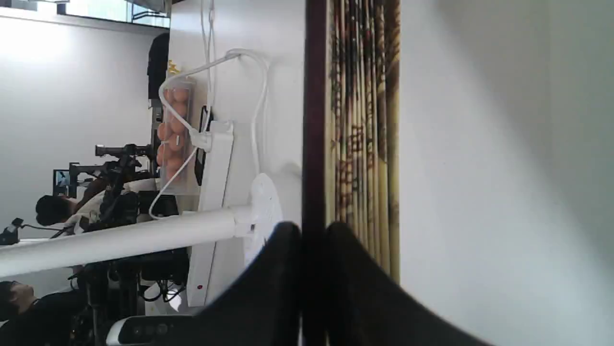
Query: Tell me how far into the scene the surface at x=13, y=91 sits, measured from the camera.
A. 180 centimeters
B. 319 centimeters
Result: B
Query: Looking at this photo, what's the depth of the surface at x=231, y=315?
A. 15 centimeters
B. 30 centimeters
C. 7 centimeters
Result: C
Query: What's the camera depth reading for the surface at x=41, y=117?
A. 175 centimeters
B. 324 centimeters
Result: B
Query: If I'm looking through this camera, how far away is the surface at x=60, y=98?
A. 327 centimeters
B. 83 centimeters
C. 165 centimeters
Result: A
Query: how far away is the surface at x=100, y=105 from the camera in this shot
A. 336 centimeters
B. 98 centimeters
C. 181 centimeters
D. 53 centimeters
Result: A
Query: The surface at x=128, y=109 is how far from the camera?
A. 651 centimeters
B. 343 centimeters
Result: B
